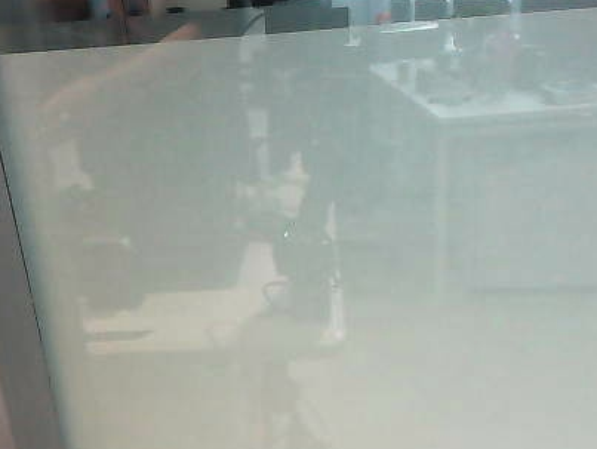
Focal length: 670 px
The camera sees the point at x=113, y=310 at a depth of 393 mm.
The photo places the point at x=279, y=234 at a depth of 377 mm.
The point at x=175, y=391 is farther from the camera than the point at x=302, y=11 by 63 mm.
